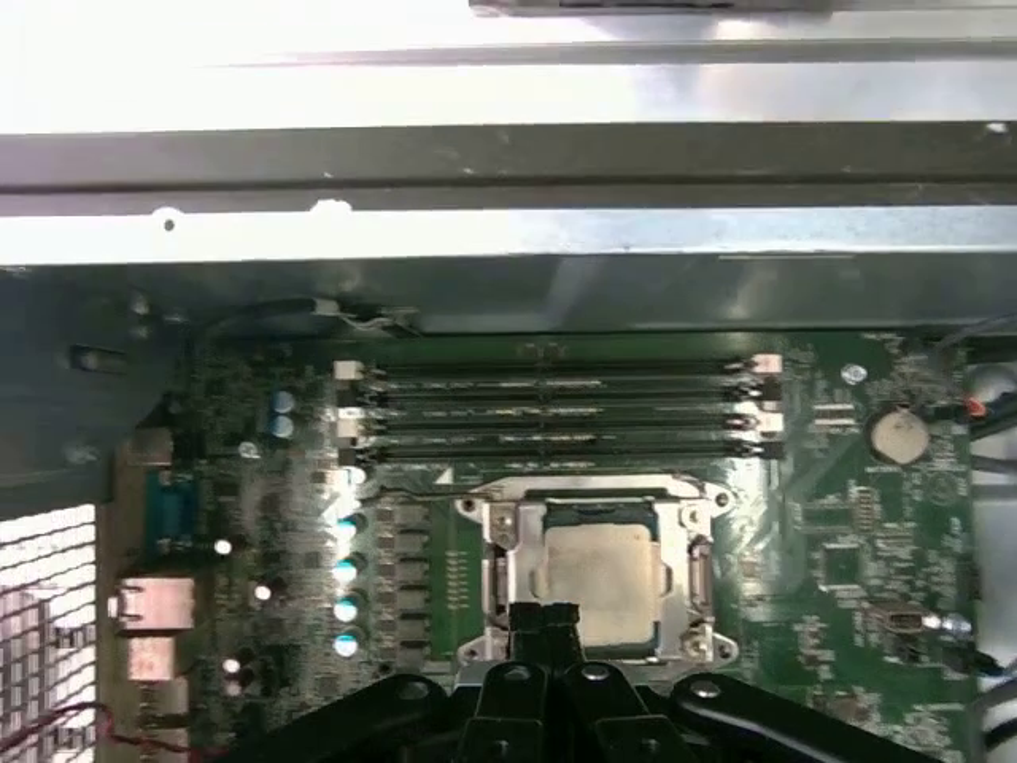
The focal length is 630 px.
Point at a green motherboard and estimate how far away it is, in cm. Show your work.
Location: (398, 488)
Edges: (149, 535), (971, 548)
Size in the image = √((971 − 149)² + (548 − 535)²) = 822 px
Physical size ≈ 30.2 cm
Depth = focal length × physical size / size in the image = 630 × 30.2 / 822 = 23.1 cm
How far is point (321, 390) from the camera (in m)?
0.236
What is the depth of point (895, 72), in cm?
26.6
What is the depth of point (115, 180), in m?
0.088
